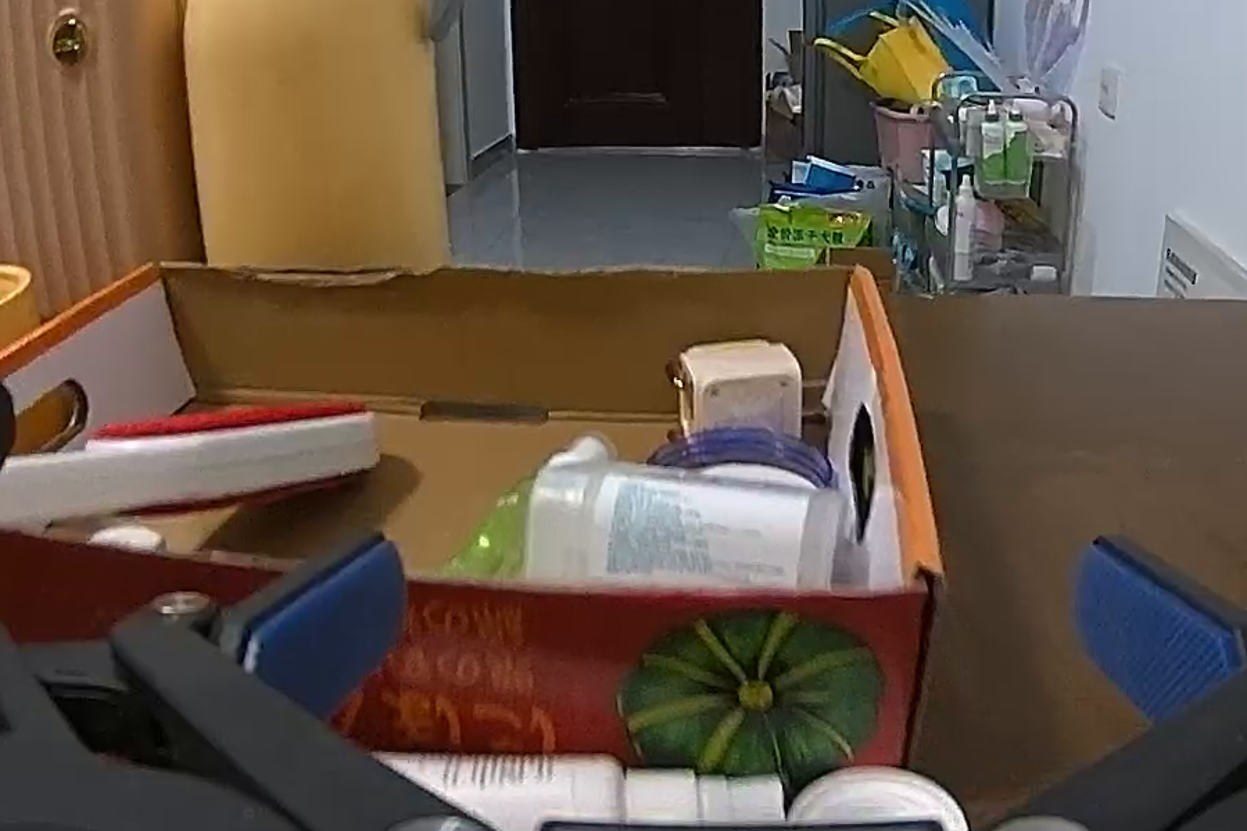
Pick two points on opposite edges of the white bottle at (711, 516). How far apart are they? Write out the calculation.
Physical size ≈ 8.3 cm
Edges: (525, 512), (840, 520)
Size in the image = sqrt((840 - 525)^2 + (520 - 512)^2) = 315 px
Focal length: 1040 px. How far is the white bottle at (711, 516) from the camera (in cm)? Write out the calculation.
Depth = focal length * physical size / size in the image = 1040 * 8.3 / 315 = 27.4 cm
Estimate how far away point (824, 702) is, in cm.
21.6
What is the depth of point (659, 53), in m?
4.60
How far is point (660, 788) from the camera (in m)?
0.21
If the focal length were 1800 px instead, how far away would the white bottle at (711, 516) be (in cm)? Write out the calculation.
Depth = focal length * physical size / size in the image = 1800 * 8.3 / 315 = 47.4 cm
